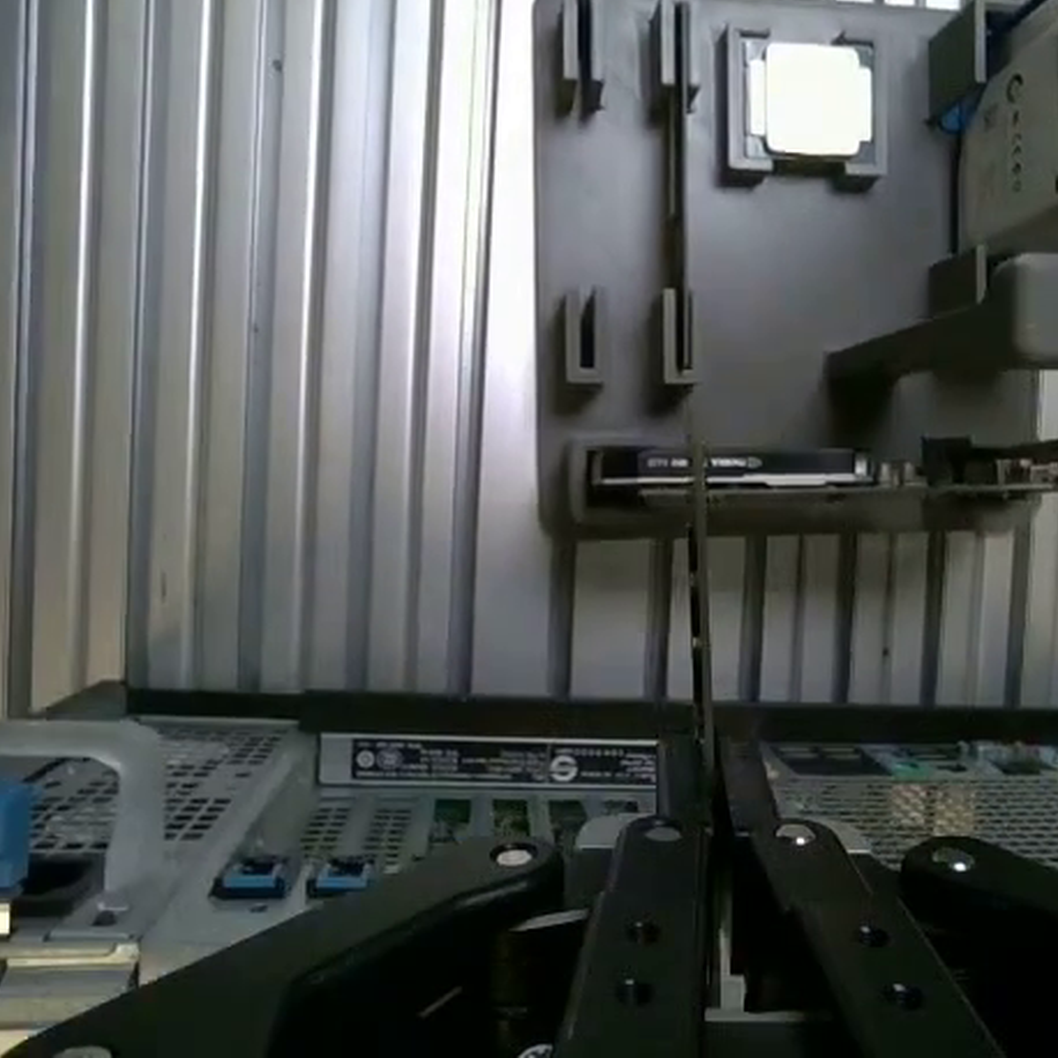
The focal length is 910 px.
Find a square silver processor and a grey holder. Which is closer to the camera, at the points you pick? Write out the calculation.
Square silver processor: pixel (809, 93), depth ~ 35.2 cm
Grey holder: pixel (125, 747), depth ~ 21.5 cm
Comparison: 21.5 < 35.2
Closer to the camera: grey holder
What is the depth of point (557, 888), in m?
0.10
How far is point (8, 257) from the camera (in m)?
0.33
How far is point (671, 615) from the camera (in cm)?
37.6
